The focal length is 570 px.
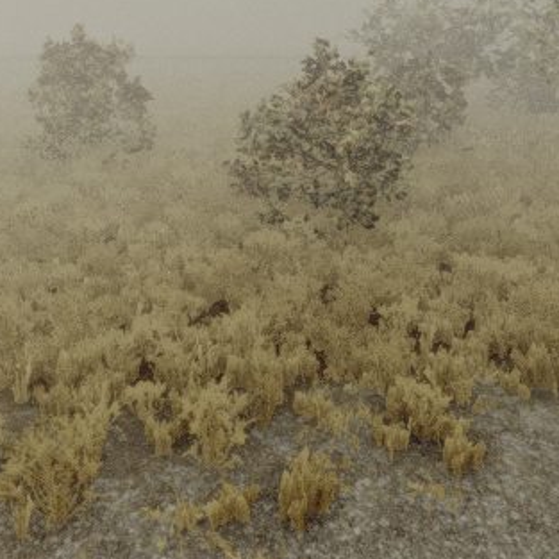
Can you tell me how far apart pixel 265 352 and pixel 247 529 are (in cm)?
200

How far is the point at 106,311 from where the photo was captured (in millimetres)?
6616

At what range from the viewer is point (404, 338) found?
6.84 m

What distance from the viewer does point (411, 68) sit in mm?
13741

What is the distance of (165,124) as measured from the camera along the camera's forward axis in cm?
1702

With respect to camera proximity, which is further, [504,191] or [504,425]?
[504,191]

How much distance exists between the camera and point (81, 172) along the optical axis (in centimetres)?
1143

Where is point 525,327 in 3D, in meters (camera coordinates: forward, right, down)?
(6.86, 2.69, 0.46)

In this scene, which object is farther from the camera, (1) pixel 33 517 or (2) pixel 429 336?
(2) pixel 429 336

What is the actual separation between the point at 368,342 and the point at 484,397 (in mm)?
1333

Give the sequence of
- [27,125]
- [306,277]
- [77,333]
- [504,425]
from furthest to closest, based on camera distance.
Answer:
1. [27,125]
2. [306,277]
3. [77,333]
4. [504,425]

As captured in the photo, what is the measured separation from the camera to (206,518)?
179 inches

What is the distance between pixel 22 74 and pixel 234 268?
27.5 metres

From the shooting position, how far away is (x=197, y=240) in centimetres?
863

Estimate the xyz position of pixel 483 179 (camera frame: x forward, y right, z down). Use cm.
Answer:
(1285, 438, -228)

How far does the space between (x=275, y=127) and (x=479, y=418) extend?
5.80m

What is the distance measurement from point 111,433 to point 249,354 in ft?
5.20

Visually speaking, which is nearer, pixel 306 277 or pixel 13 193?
pixel 306 277

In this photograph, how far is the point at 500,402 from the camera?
609 cm

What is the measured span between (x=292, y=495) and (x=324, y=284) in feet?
14.2

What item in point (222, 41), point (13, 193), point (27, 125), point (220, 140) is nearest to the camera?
point (13, 193)

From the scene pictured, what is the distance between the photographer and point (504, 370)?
265 inches
